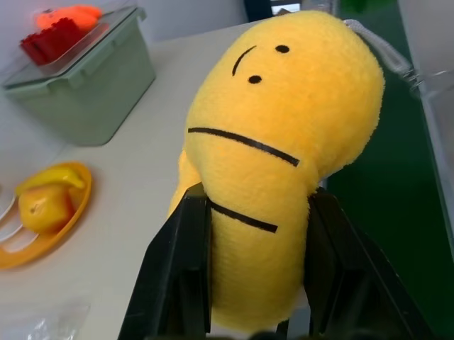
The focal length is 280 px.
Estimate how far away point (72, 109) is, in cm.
46.1
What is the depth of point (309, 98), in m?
0.073
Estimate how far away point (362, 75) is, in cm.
7.7
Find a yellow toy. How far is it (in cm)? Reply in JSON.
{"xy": [284, 111], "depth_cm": 7.1}
